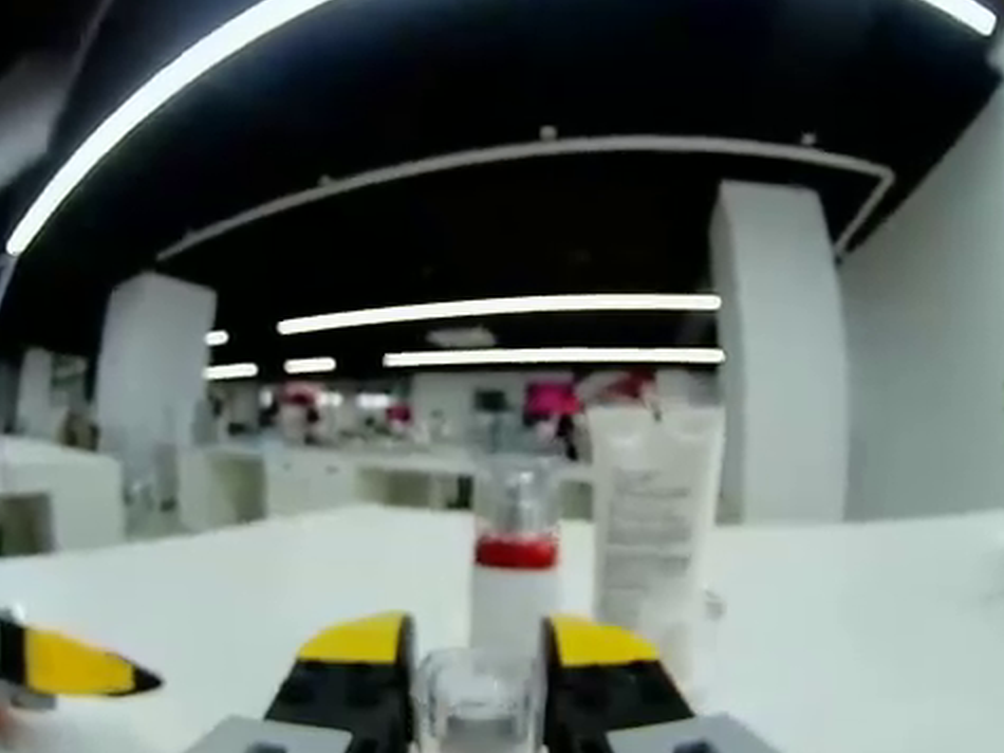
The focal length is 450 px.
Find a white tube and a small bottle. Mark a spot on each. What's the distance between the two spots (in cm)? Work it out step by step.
White tube: at (658, 464), depth: about 17.6 cm
Small bottle: at (516, 555), depth: about 18.2 cm
Offset across the image: about 7.0 cm
Depth offset = 18.2 - 17.6 = 0.6 cm
Total distance = sqrt(offset across the image^2 + depth offset^2) = sqrt(7.0^2 + 0.6^2) = 7.0 cm
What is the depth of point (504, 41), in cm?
160.9
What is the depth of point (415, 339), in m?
5.293
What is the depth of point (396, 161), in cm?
258.4
